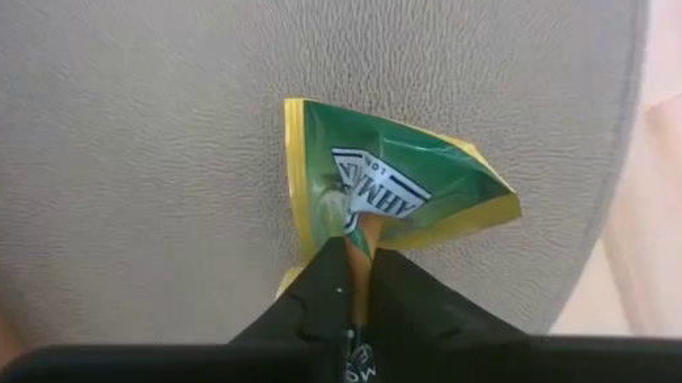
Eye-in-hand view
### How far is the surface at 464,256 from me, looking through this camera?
13.4 cm

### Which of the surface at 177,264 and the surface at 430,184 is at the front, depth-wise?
the surface at 430,184

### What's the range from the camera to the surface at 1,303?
13.3 cm

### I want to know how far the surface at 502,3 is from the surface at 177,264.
12.2 cm

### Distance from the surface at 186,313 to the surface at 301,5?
10.1 cm

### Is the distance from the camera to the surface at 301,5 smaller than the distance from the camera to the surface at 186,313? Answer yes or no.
yes

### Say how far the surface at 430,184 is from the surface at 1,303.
14.2 cm

